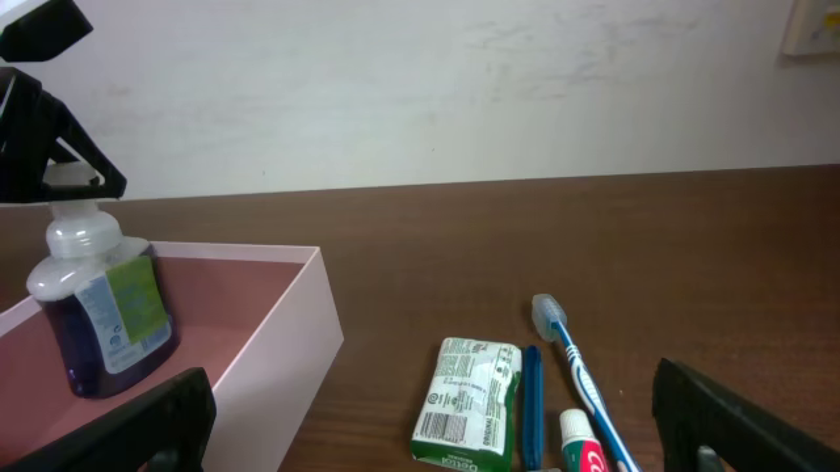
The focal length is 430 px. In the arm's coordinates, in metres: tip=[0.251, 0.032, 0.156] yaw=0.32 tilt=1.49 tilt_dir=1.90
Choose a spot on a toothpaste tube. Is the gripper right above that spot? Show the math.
Toothpaste tube: pixel (582, 446)
Where the gripper would land: below the image
Gap right in the image ~ 0.074 m
Gap up in the image ~ 0.079 m
Image right, in the arm's axes = (cos(yaw), sin(yaw)) = (cos(0.32), sin(0.32)) = (0.949, 0.315)
Image up, in the arm's axes = (-sin(yaw), cos(yaw)) = (-0.315, 0.949)
Move = gap right * image right + gap up * image up = 0.074 * (0.949, 0.315) + 0.079 * (-0.315, 0.949) = (0.045, 0.098) m
New position = tip + move = (0.251, 0.032) + (0.045, 0.098) = (0.296, 0.130) m
Distance to move = sqrt(0.045**2 + 0.098**2) = 0.108 m
Lined up (within 0.02 m)? 0.108 >= 0.02, so no
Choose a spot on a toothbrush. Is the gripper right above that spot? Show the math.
Toothbrush: pixel (546, 315)
Where the gripper would land: below the image
Gap right in the image ~ 0.084 m
Gap up in the image ~ 0.190 m
Image right, in the arm's axes = (cos(yaw), sin(yaw)) = (cos(0.32), sin(0.32)) = (0.949, 0.315)
Image up, in the arm's axes = (-sin(yaw), cos(yaw)) = (-0.315, 0.949)
Move = gap right * image right + gap up * image up = 0.084 * (0.949, 0.315) + 0.190 * (-0.315, 0.949) = (0.020, 0.207) m
New position = tip + move = (0.251, 0.032) + (0.020, 0.207) = (0.271, 0.239) m
Distance to move = sqrt(0.020**2 + 0.207**2) = 0.208 m
Lined up (within 0.02 m)? 0.208 >= 0.02, so no
